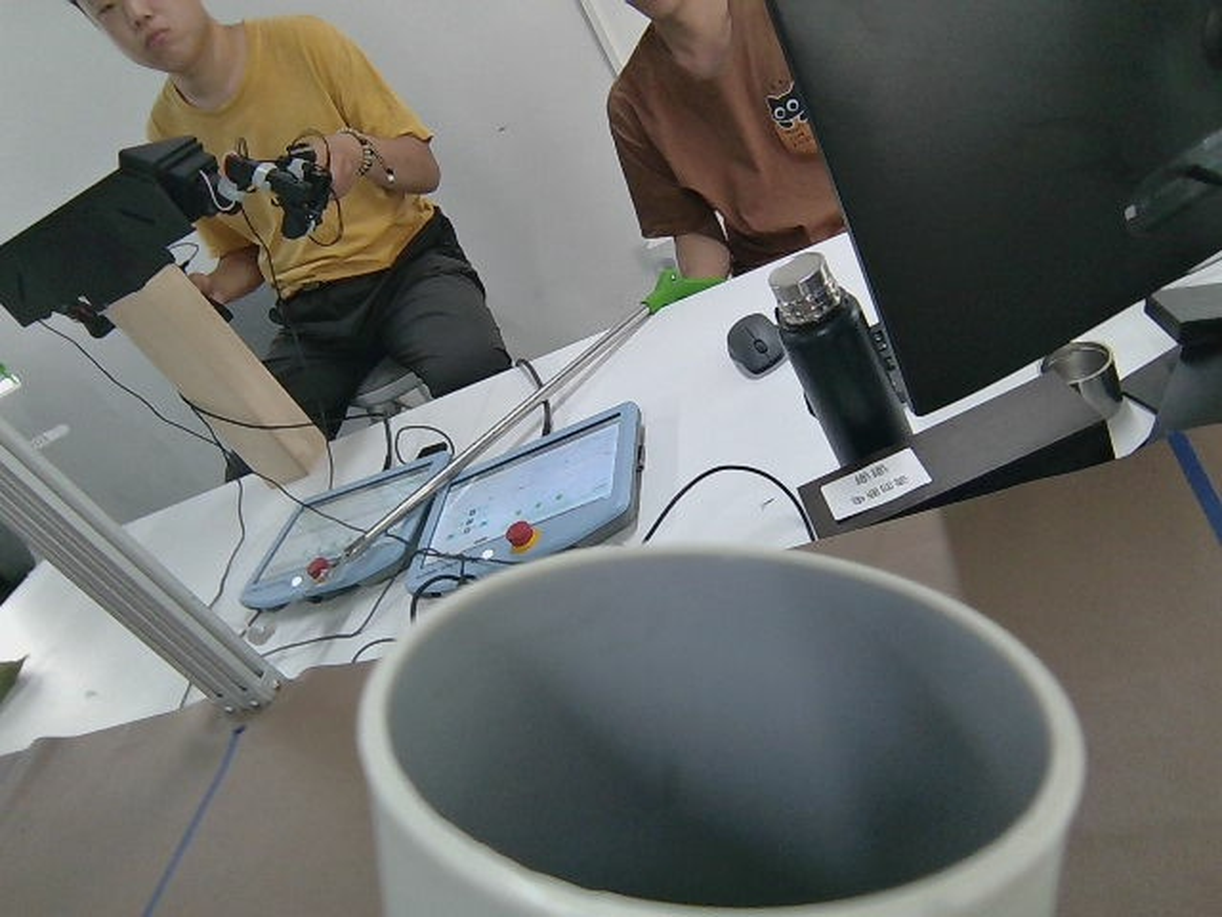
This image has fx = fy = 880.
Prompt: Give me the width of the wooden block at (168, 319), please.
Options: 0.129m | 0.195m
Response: 0.129m

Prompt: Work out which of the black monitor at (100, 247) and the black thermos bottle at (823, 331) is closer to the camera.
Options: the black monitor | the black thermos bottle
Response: the black thermos bottle

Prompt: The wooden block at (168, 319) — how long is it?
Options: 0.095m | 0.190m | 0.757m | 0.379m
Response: 0.379m

